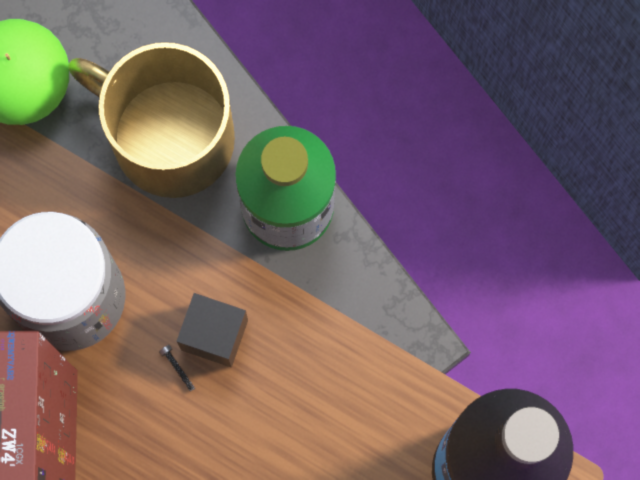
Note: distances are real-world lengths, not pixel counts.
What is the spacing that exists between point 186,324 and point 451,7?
93.1 centimetres

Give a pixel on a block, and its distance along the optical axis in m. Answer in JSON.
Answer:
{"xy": [212, 330], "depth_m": 1.364}

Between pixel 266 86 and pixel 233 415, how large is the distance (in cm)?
97.1

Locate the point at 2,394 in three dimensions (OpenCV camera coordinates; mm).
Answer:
(-191, 93, 1201)

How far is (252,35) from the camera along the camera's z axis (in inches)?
92.03

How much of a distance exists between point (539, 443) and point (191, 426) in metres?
0.369

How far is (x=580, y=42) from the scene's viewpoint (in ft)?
6.177

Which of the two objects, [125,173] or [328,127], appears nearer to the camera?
[125,173]

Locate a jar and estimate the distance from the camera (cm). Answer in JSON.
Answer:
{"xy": [60, 280], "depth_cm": 129.3}

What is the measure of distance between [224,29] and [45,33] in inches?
37.34

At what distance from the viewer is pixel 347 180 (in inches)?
90.80

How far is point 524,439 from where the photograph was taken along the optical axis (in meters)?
1.101

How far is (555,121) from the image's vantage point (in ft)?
7.038

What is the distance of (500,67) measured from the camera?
7.202 ft

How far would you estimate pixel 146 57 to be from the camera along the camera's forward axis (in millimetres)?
1371

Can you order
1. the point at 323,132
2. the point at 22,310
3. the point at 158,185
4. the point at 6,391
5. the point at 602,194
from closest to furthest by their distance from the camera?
the point at 6,391, the point at 22,310, the point at 158,185, the point at 602,194, the point at 323,132

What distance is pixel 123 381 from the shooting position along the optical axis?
140.8 centimetres

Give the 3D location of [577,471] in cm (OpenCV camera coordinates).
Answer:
(18.1, 16.2, 139.8)

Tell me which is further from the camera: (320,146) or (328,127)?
(328,127)
